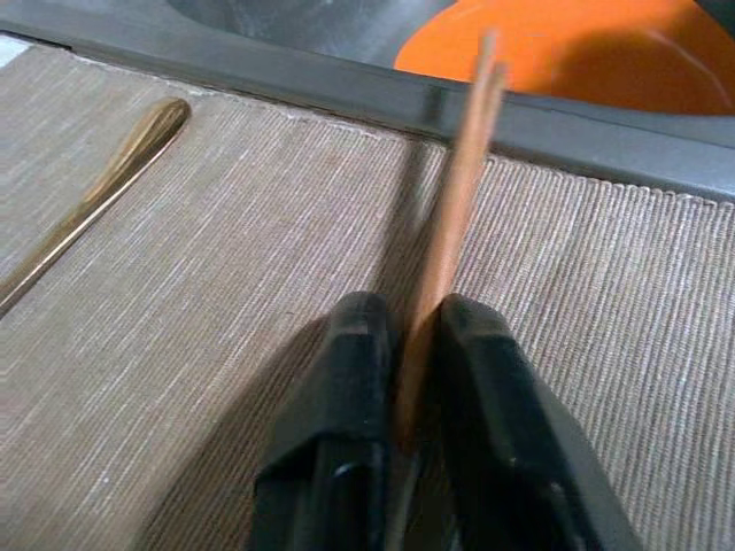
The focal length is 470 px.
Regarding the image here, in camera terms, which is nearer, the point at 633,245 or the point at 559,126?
the point at 633,245

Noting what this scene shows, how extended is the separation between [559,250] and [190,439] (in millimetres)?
100

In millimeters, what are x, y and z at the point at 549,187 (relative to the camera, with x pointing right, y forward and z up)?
(49, 128, 26)

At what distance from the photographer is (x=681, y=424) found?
9.5cm

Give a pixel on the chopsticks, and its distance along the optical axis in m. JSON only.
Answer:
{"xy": [454, 218], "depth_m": 0.119}

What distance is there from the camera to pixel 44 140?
16.2cm

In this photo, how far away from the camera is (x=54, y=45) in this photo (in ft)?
0.635

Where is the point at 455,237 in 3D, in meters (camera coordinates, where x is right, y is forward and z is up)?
(0.021, 0.117, 0.011)

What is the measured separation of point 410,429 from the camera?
0.304ft

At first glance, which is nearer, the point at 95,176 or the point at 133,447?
the point at 133,447

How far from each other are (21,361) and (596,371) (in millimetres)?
142

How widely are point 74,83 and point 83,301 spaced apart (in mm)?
105

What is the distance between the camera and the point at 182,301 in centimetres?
12.2

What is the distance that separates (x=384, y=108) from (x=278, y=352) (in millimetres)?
89

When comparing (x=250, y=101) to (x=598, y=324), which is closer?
(x=598, y=324)

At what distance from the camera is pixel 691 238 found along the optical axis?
116 mm

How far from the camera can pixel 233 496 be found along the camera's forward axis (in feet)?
0.317

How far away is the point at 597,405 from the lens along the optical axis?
0.322 ft
